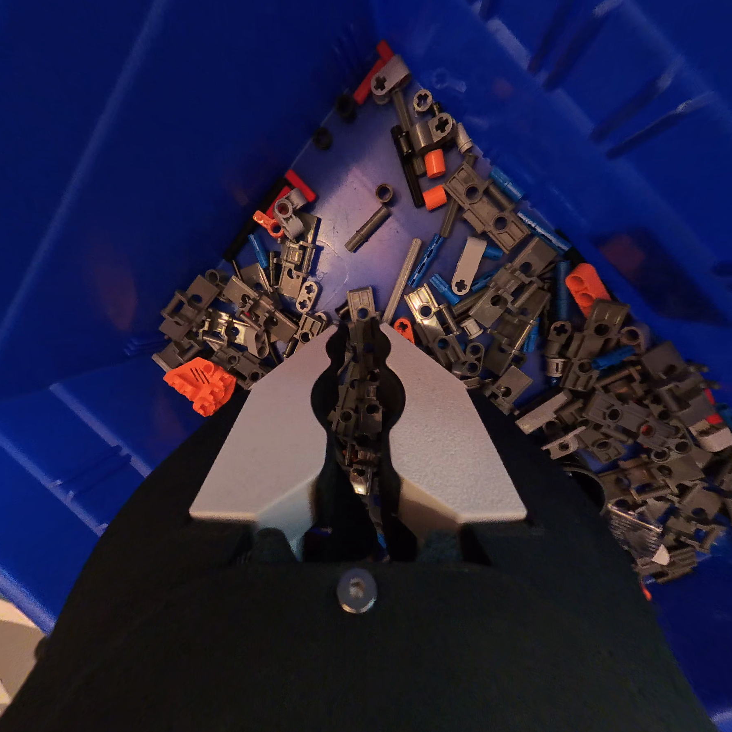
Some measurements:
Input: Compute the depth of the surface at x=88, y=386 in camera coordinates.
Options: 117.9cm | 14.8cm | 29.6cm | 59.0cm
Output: 14.8cm
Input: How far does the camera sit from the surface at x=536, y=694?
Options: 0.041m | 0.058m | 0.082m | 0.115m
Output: 0.041m
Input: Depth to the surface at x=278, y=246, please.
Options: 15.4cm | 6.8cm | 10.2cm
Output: 15.4cm
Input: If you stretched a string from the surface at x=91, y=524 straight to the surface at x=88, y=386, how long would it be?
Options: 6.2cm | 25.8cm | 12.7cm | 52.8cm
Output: 6.2cm
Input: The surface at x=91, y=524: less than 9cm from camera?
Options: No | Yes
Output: No
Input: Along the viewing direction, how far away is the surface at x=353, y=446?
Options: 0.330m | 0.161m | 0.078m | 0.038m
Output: 0.161m
